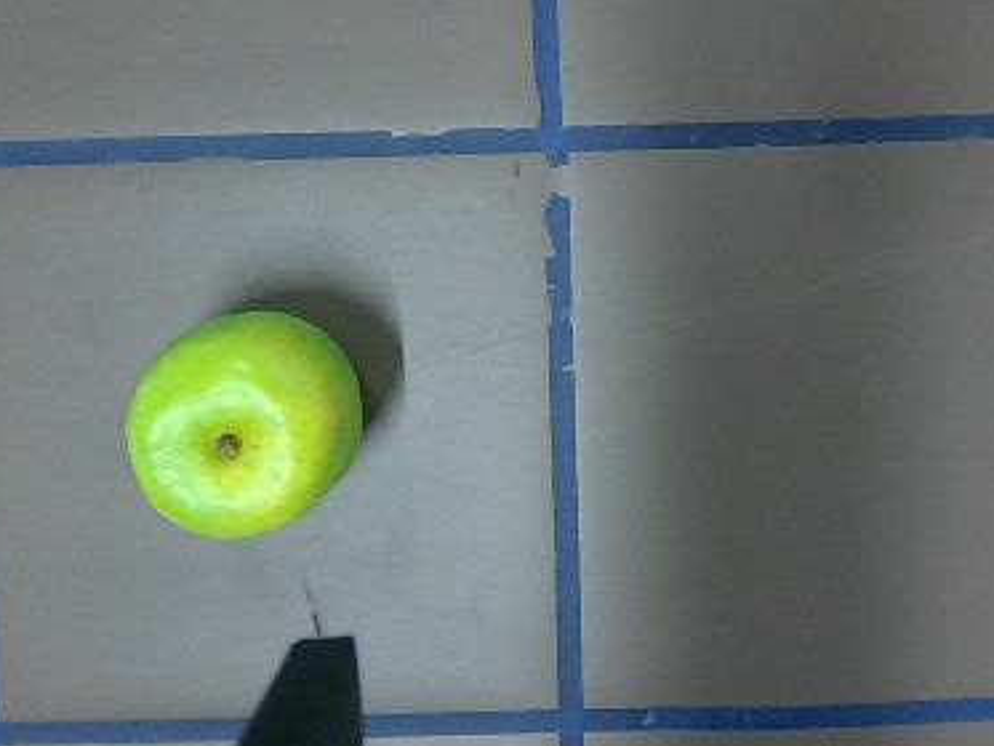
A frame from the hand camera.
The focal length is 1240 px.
Question: Along the viewing direction, how far away is the yellow-green apple near (246, 424)?
Answer: 0.429 m

Question: Please report the left/right offset of the yellow-green apple near (246, 424) from the gripper.
Answer: left by 0.149 m

